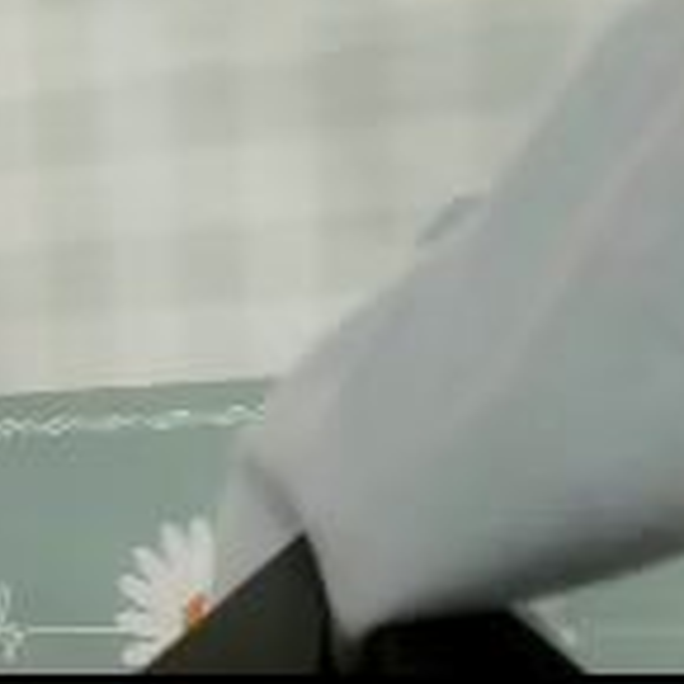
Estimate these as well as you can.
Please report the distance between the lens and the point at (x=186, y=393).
About 24.0 in from the camera.
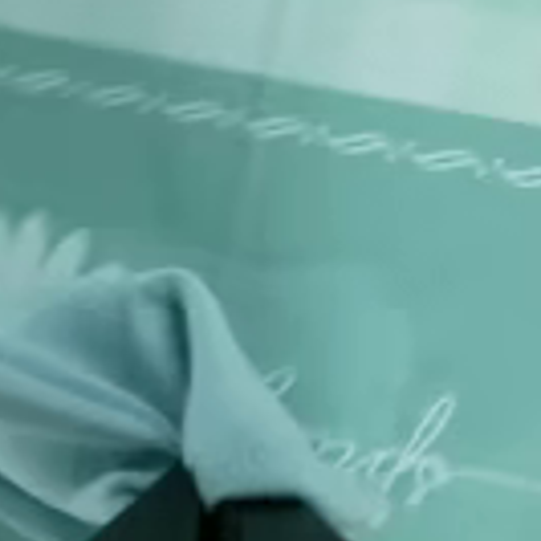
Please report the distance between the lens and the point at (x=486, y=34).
About 15.1 in from the camera.
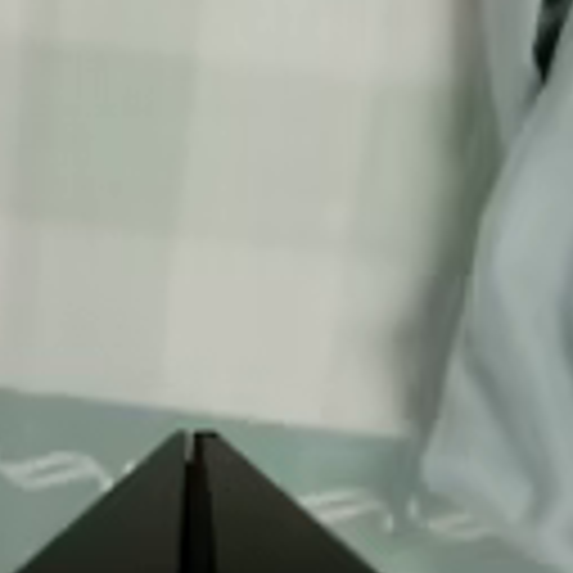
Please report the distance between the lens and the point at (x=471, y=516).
About 11.3 in from the camera.
